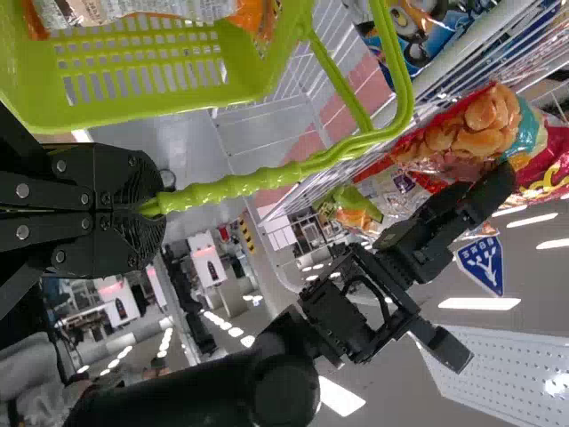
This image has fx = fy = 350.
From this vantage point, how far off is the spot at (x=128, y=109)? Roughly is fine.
31 centimetres.
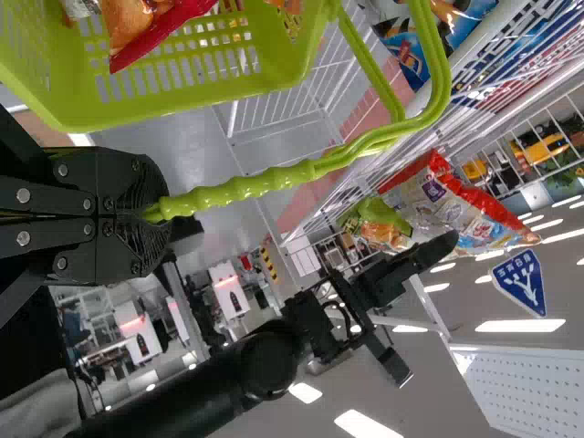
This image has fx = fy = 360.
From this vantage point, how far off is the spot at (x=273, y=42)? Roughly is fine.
33 centimetres.
